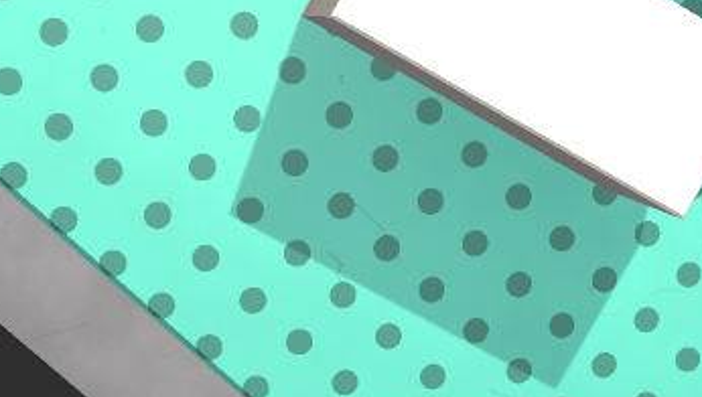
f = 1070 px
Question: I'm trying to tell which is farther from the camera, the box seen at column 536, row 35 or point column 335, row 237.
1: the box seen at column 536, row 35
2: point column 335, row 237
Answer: 2

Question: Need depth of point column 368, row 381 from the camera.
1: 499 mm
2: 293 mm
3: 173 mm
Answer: 2

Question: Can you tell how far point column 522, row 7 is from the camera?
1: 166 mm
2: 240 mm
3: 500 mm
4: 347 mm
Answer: 2

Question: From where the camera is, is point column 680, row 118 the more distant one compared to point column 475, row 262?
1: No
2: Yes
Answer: 1

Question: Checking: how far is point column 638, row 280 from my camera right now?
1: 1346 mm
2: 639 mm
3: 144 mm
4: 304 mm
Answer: 4

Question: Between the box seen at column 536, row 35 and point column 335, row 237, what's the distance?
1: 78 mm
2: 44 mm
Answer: 1

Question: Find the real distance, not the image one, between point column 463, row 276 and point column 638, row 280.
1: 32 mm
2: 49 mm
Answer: 2

